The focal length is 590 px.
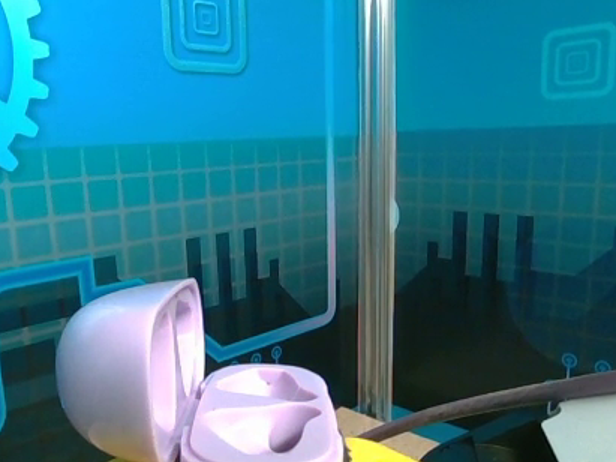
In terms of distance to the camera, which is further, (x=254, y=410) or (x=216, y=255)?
(x=216, y=255)

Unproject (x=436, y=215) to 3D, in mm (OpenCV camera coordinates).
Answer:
(173, -20, 815)

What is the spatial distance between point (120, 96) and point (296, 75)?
0.251 meters

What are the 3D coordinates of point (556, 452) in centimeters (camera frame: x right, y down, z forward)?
(7.8, 7.0, 18.7)

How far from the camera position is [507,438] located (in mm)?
209

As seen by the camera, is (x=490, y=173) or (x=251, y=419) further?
(x=490, y=173)

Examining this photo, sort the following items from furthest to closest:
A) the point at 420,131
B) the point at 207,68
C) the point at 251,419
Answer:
the point at 420,131 > the point at 207,68 > the point at 251,419

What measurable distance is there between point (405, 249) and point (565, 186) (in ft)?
0.768

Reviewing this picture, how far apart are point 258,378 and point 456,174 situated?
0.742 m

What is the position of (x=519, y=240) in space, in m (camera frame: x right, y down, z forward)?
(0.258, 0.013, 0.744)

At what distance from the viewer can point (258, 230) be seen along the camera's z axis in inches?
28.51

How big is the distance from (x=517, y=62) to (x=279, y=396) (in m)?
0.721

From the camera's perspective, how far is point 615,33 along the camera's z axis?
649mm

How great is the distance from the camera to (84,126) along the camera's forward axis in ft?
1.797

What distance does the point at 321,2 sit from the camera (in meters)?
0.769

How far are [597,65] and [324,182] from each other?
0.339m

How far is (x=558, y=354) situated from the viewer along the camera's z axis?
72.9cm

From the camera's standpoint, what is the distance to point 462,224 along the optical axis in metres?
0.792

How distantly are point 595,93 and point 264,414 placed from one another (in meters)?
0.697

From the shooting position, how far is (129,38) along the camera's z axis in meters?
0.576

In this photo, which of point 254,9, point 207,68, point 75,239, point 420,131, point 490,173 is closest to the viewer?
point 75,239

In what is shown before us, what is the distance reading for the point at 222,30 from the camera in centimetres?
65.9
